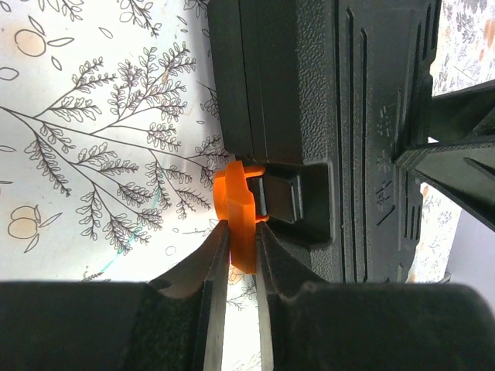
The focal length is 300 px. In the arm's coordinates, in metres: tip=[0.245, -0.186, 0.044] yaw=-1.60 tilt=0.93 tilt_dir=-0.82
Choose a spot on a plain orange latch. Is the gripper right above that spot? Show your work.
Plain orange latch: at (233, 196)
Where the gripper would land: (200, 209)
Offset right in the picture ≈ -0.014 m (as if seen from straight overhead; perspective puts the point's pixel right of the landing spot)
Offset up in the picture ≈ 0.021 m
Picture right, in the arm's axes = (cos(yaw), sin(yaw)) = (cos(-1.60), sin(-1.60)) = (-0.029, -1.000)
Picture up, in the arm's axes = (-sin(yaw), cos(yaw)) = (1.000, -0.029)
Move = offset right × picture right + offset up × picture up = -0.014 × (-0.029, -1.000) + 0.021 × (1.000, -0.029) = (0.021, 0.013) m
Goal = tip + move = (0.245, -0.186) + (0.021, 0.013) = (0.266, -0.173) m
Distance to move = √(0.021² + 0.013²) = 0.025 m
Lined up (within 0.02 m)? 0.025 ≥ 0.02, so no
